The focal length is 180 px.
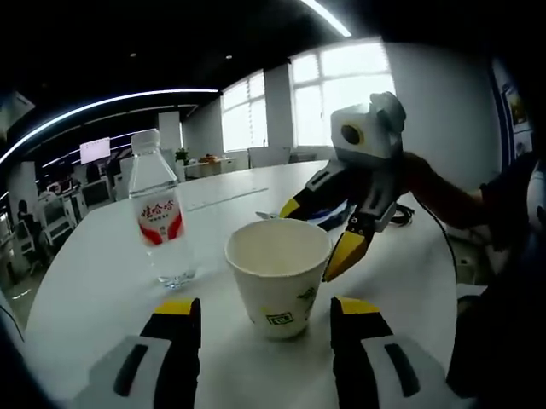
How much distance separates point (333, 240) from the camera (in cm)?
27.1

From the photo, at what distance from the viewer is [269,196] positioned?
1.728ft

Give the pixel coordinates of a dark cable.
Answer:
(401,217)

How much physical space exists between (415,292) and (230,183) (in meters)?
0.74

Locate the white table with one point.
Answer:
(94, 281)

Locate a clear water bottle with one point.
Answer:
(162, 226)

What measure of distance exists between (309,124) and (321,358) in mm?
2983

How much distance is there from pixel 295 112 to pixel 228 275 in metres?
3.11

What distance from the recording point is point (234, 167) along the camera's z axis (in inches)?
147.34

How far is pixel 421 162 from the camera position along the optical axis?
0.544ft

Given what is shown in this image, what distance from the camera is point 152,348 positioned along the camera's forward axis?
49 millimetres

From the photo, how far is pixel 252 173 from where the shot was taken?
1.01 meters

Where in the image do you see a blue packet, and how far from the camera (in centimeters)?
(331,219), 32.3 centimeters

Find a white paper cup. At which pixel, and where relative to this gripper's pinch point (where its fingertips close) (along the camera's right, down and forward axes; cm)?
(277, 277), offset (0.6, -1.9, -3.5)

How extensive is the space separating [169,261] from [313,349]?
16.3 cm

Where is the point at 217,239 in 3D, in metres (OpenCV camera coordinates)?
(-0.089, 0.039, 0.295)

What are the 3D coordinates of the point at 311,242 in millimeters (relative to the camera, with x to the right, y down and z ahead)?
(31, 20, 133)

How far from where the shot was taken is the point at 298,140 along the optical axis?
2847 millimetres

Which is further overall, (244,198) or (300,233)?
(244,198)

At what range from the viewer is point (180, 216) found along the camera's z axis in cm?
16.6

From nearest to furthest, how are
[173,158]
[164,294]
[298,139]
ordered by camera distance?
[164,294] → [173,158] → [298,139]

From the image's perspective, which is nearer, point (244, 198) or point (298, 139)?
point (244, 198)
